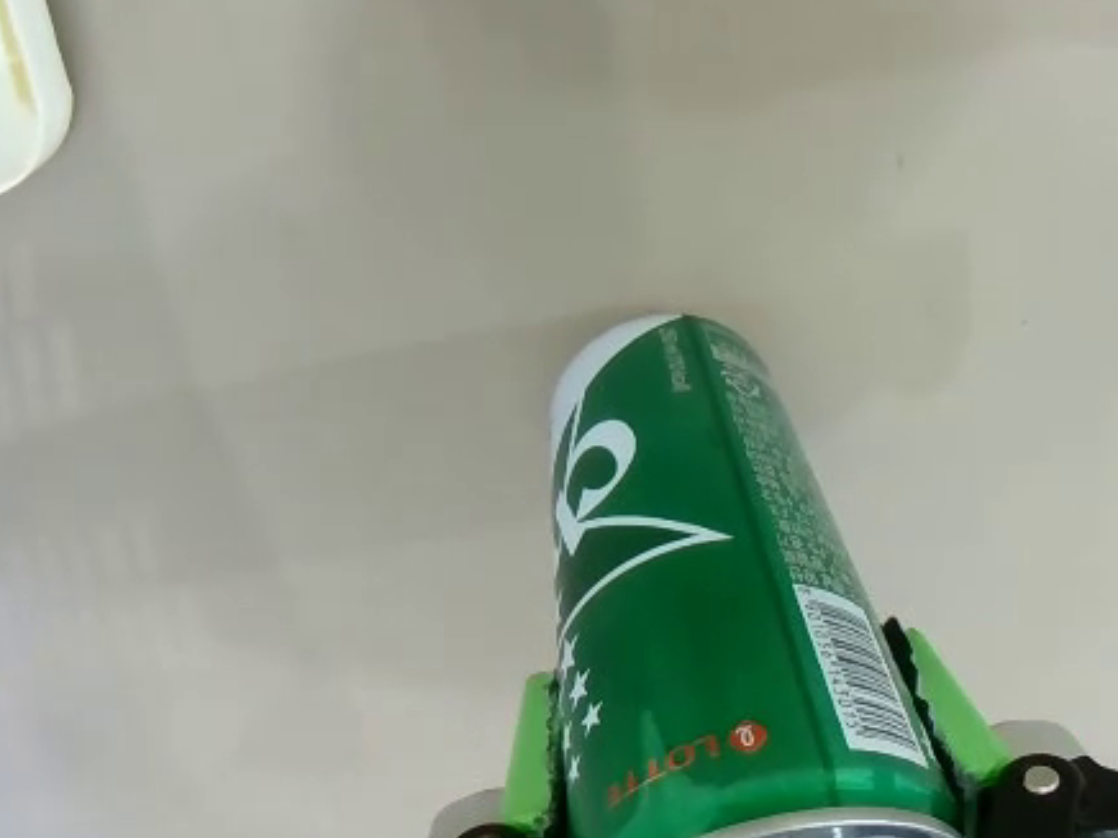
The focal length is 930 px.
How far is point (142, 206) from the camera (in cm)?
17.3
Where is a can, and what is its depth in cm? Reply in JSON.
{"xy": [760, 808], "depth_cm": 10.6}
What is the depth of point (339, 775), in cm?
27.5
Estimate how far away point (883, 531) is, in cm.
24.8
